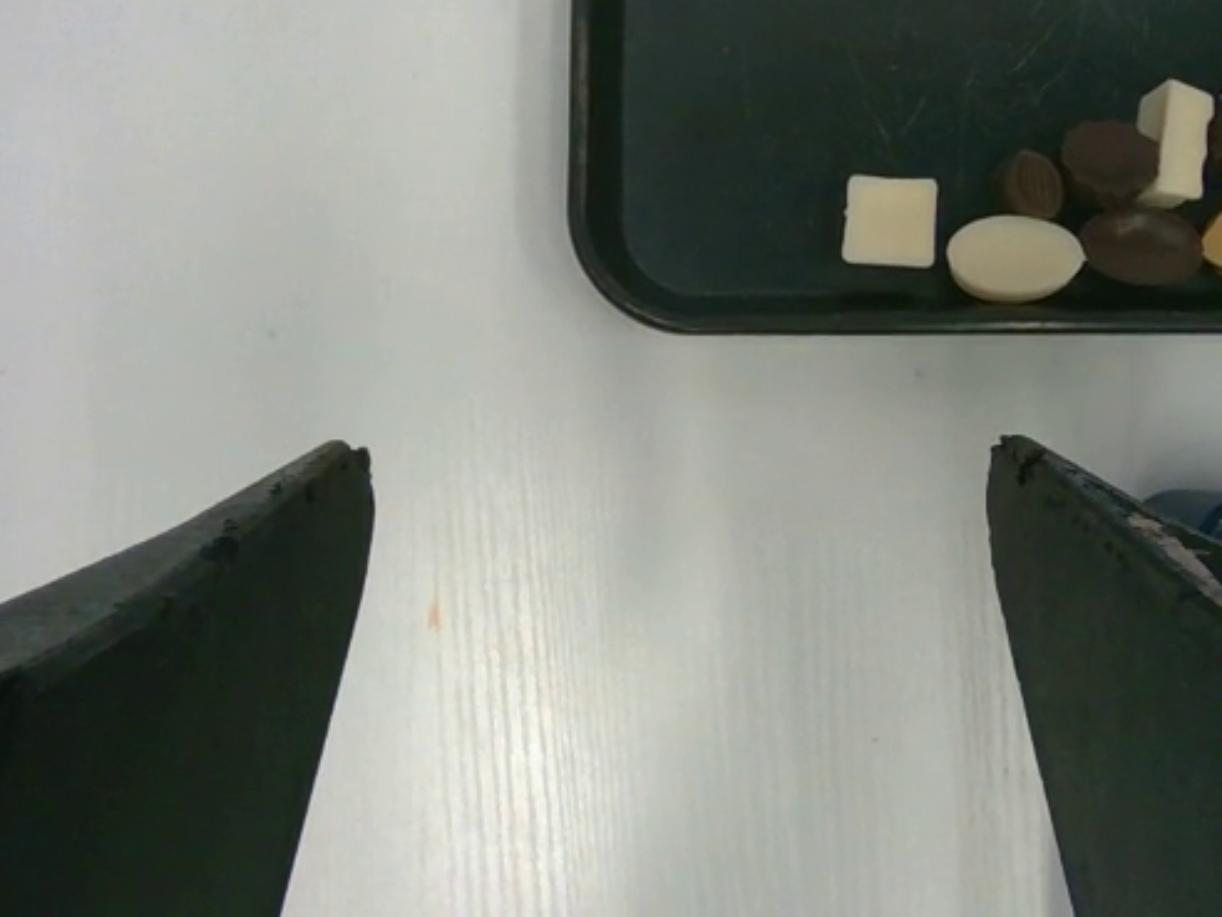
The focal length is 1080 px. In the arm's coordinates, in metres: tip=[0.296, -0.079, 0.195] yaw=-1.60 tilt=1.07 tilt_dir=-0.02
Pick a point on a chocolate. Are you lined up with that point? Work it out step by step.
Chocolate: at (1136, 239)
Where the gripper would land if lowered vertically: (699, 493)
Offset right in the image ≈ 0.132 m
Offset up in the image ≈ 0.073 m
Image right, in the arm's axes = (cos(yaw), sin(yaw)) = (cos(-1.60), sin(-1.60)) = (-0.029, -1.000)
Image up, in the arm's axes = (-sin(yaw), cos(yaw)) = (1.000, -0.029)
Move = offset right × image right + offset up × image up = 0.132 × (-0.029, -1.000) + 0.073 × (1.000, -0.029) = (0.069, -0.134) m
New position = tip + move = (0.296, -0.079) + (0.069, -0.134) = (0.365, -0.213) m
Distance to move = √(0.069² + (-0.134)²) = 0.151 m
Lined up (within 0.02 m)? 0.151 ≥ 0.02, so no
